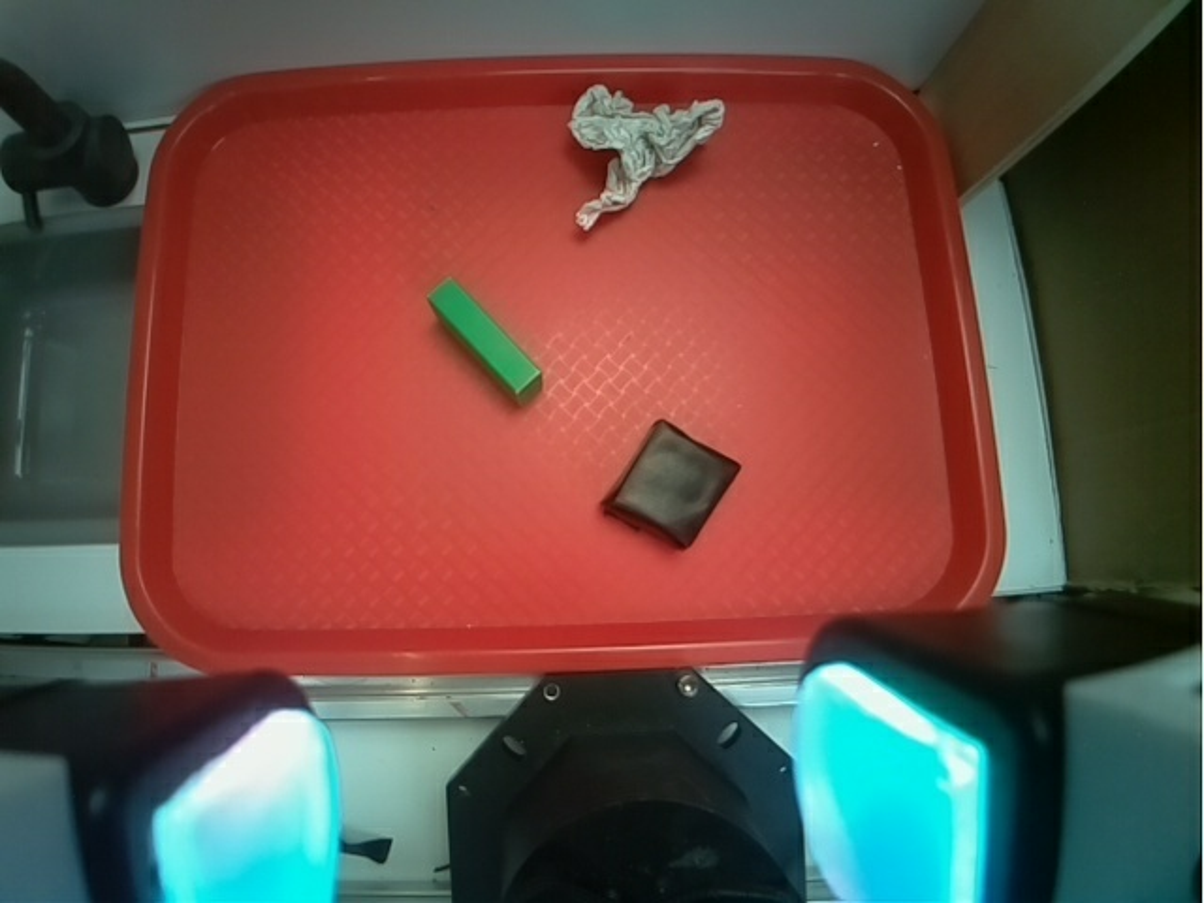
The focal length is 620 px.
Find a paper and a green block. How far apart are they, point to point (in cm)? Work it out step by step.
Paper: at (642, 142), depth: about 30.4 cm
Green block: at (484, 341), depth: about 28.5 cm
Gap across the image: about 12.8 cm
Depth gap = 30.4 - 28.5 = 1.9 cm
Straight-line distance = sqrt(gap across the image^2 + depth gap^2) = sqrt(12.8^2 + 1.9^2) = 12.9 cm
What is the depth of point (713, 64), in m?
0.313
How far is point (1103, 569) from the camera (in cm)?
28.8
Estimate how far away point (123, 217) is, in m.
0.313
